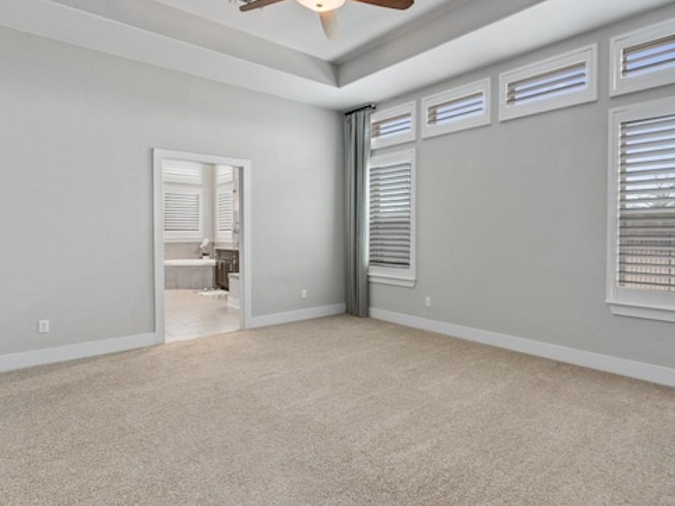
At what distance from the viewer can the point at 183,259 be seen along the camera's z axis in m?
10.3

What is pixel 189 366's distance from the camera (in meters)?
4.14

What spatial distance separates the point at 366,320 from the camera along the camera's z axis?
19.6 feet

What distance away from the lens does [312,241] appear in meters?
6.25

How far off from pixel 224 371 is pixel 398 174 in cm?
337

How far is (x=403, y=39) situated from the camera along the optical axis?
4.44 meters

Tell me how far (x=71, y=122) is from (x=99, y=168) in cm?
49

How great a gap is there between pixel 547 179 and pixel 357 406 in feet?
9.40

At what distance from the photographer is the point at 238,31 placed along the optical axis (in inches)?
178

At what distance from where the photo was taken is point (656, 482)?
6.68 feet

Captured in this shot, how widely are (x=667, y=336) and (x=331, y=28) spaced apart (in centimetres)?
374

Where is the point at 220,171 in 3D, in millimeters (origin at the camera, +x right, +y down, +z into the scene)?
(-2787, -1986, 10351)

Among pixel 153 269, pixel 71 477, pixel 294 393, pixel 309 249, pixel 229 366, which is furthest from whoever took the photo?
pixel 309 249

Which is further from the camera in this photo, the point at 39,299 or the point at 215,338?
the point at 215,338

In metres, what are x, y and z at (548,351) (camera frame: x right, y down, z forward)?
(2.12, 0.98, 4.09)

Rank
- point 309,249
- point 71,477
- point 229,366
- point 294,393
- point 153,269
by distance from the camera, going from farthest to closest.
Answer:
point 309,249 > point 153,269 > point 229,366 > point 294,393 > point 71,477

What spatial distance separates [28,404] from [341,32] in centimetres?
432

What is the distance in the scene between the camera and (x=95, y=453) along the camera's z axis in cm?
259

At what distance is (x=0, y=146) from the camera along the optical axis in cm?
405

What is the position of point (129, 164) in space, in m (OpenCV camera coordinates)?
(-2.22, -0.97, 4.72)

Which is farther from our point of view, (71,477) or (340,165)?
(340,165)

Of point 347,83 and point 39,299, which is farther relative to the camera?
point 347,83

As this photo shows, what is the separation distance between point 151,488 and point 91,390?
1.70 m
